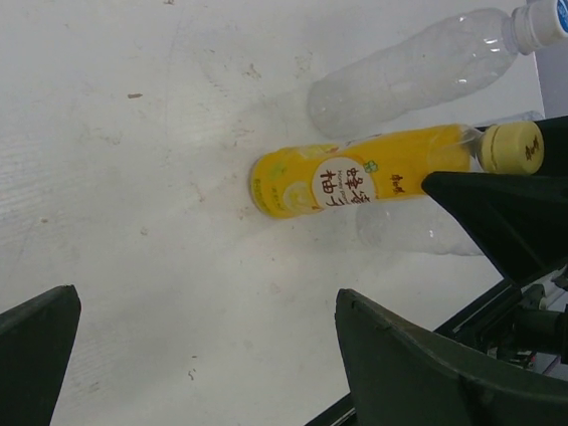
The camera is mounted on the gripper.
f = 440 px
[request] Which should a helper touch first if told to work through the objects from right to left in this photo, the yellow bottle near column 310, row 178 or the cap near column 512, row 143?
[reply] the cap
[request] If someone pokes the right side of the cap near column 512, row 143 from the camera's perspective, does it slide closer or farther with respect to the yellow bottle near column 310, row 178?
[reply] closer
